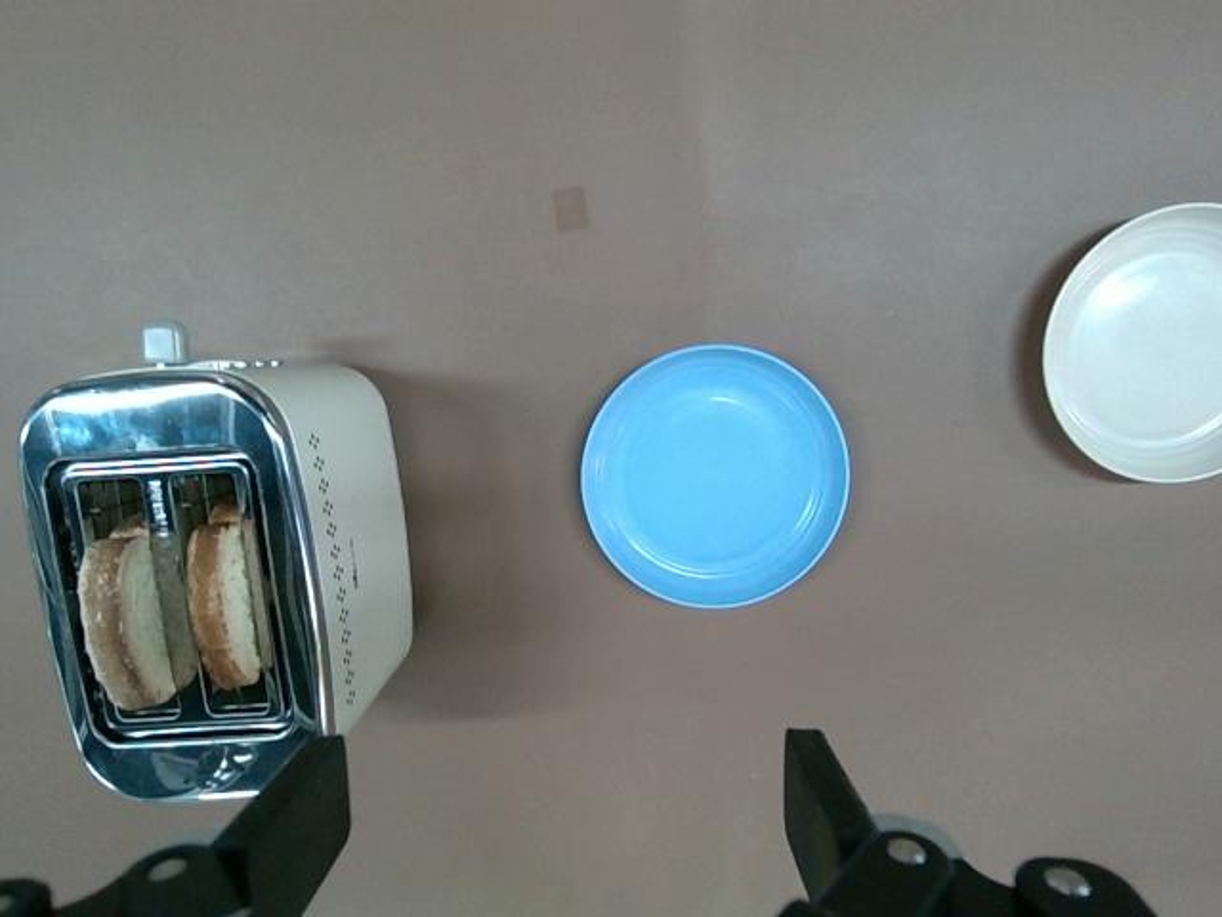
Prompt: In the photo, does the blue plate at 716,472 lie right or left of the beige plate at 1144,342?
Response: left

Prompt: Given a 3.7 inches finger opening, is the blue plate at 716,472 narrow enough?
Response: No

